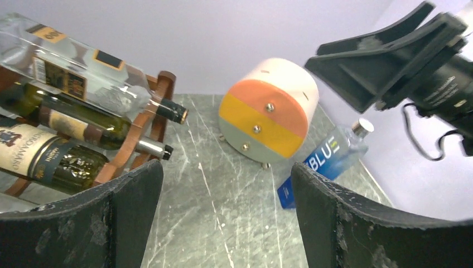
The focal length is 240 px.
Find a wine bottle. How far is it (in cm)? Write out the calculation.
Position in the image: (42, 157)
Opposite edges: (38, 182), (55, 135)
Apparent size = √((55 - 38)² + (182 - 135)²) = 50 px
Actual size ≈ 7.1 cm
Distance = focal length × actual size / apparent size = 240 × 7.1 / 50 = 34.1 cm
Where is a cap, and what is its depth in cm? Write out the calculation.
Position in the image: (363, 128)
Opposite edges: (356, 134), (369, 121)
Apparent size = √((369 - 356)² + (134 - 121)²) = 18 px
Actual size ≈ 3.5 cm
Distance = focal length × actual size / apparent size = 240 × 3.5 / 18 = 46.7 cm
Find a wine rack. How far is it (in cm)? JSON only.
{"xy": [162, 84], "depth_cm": 40.8}
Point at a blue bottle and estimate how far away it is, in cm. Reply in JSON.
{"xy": [342, 148], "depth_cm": 46.8}
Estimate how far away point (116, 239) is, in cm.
9.2
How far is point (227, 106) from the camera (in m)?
0.620
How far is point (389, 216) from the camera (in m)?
0.066
